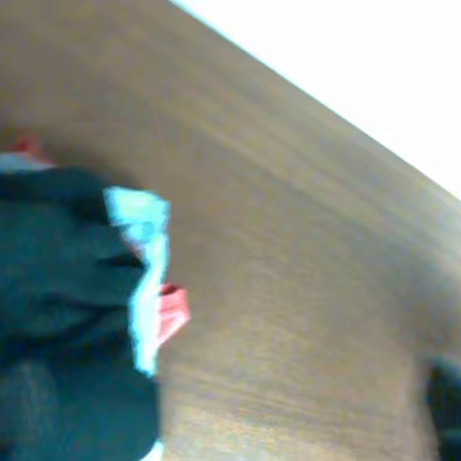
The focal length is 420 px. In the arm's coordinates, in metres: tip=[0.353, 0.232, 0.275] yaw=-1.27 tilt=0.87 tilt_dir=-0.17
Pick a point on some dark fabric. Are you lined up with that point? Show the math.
Dark fabric: at (58, 258)
Spot straight below the gripper: (63, 359)
Error right in the picture ≈ -0.026 m
Error up in the picture ≈ 0.056 m
Picture right, in the arm's axes = (cos(yaw), sin(yaw)) = (cos(-1.27), sin(-1.27)) = (0.296, -0.955)
Picture up, in the arm's axes = (-sin(yaw), cos(yaw)) = (0.955, 0.296)
Move = error right * picture right + error up * picture up = -0.026 * (0.296, -0.955) + 0.056 * (0.955, 0.296) = (0.046, 0.041) m
New position = tip + move = (0.353, 0.232) + (0.046, 0.041) = (0.399, 0.273) m
Length of the move = sqrt(0.046^2 + 0.041^2) = 0.062 m
Lined up (within 0.02 m)? 0.062 >= 0.02, so no
